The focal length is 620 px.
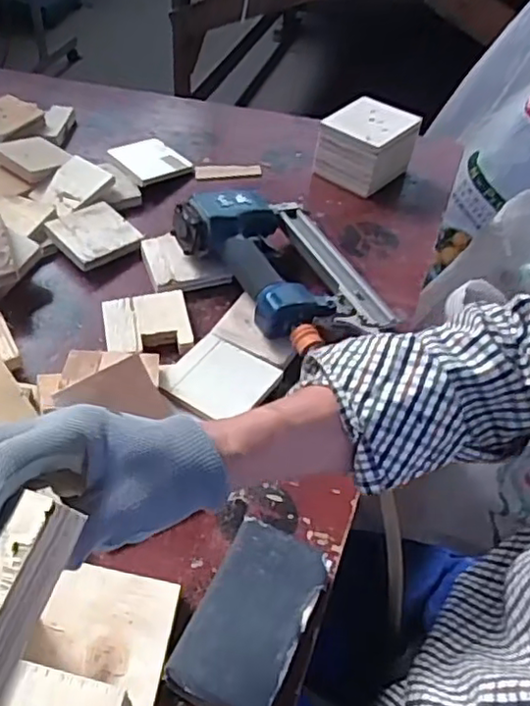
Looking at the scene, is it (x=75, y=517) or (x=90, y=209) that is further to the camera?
(x=90, y=209)

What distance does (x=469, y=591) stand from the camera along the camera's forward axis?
463mm

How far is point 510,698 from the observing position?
0.318 m

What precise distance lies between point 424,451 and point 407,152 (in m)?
0.569

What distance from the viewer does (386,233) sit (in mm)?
805

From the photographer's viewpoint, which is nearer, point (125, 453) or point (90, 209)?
point (125, 453)

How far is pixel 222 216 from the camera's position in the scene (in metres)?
0.682

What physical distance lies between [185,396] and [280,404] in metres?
0.221

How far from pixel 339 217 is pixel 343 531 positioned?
0.427 metres

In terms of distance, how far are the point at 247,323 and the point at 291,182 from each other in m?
0.292

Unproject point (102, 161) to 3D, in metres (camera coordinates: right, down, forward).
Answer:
(-0.234, -0.267, 0.854)

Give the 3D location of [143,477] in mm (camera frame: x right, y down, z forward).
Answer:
(-65, 64, 310)

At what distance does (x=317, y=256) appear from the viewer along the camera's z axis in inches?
28.44

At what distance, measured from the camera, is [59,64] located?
2286 mm

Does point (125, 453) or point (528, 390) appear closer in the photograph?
point (125, 453)

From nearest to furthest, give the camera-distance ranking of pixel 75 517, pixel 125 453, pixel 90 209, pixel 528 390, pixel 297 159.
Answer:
pixel 75 517 → pixel 125 453 → pixel 528 390 → pixel 90 209 → pixel 297 159

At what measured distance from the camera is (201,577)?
0.498 m

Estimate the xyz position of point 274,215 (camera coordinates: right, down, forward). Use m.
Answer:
(0.002, -0.156, 0.731)

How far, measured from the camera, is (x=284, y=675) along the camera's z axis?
0.428 m

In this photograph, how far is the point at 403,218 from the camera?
2.702 ft

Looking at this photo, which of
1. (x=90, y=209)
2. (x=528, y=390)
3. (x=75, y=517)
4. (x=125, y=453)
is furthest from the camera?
(x=90, y=209)

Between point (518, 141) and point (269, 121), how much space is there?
48.0 cm

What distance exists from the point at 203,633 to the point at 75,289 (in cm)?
42.7
